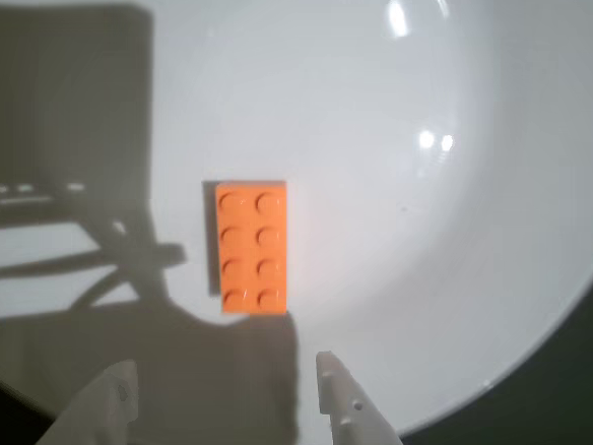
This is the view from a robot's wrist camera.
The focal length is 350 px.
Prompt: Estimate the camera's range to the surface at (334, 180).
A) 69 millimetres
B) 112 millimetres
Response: B

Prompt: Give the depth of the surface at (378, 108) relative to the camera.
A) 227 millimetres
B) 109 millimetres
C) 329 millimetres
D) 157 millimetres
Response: B

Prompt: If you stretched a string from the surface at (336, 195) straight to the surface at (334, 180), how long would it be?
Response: 5 millimetres.

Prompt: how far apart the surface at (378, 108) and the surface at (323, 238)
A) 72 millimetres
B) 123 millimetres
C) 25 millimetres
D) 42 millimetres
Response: D

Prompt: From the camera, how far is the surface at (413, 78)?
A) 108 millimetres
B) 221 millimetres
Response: A

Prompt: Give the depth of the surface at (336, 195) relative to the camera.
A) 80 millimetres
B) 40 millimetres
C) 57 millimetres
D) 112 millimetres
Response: D

